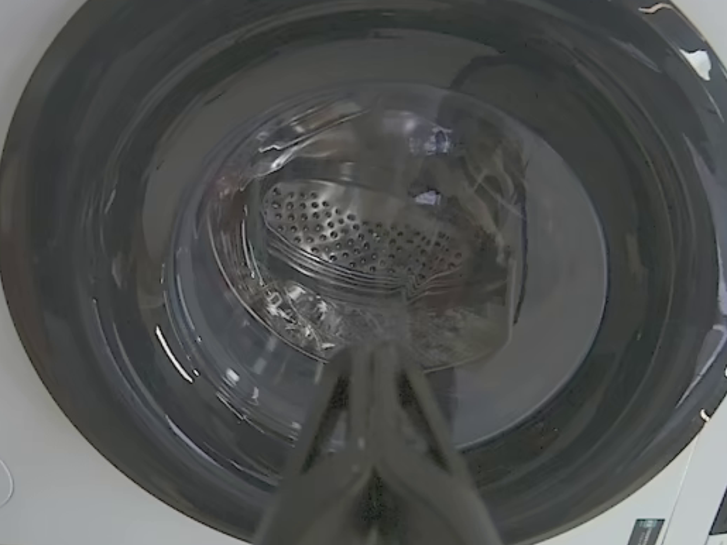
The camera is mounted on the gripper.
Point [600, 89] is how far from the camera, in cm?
Maybe 36.4 centimeters.
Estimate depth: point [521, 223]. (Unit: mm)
460 millimeters or so.
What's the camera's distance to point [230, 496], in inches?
Point [230, 496] sits about 21.7 inches away.
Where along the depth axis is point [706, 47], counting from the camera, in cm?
34.2 centimeters.
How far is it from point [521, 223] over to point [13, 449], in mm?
I get 470 millimeters.
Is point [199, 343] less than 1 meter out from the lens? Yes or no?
yes
